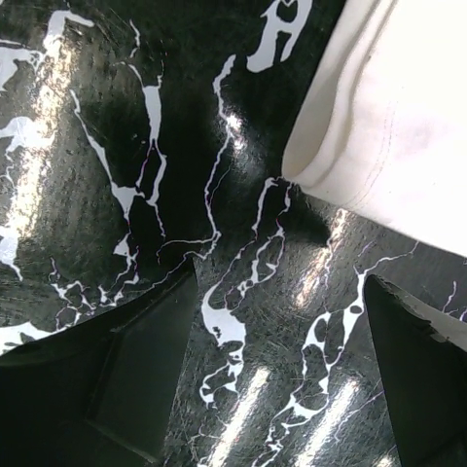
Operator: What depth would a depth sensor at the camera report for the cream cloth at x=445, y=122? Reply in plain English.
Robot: 5.9 inches from the camera.
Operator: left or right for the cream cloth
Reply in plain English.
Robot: Easy: right.
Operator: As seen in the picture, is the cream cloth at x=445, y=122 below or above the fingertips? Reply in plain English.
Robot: In the picture, the cream cloth at x=445, y=122 is above the fingertips.
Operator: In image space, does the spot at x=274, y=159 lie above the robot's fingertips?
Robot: Yes.
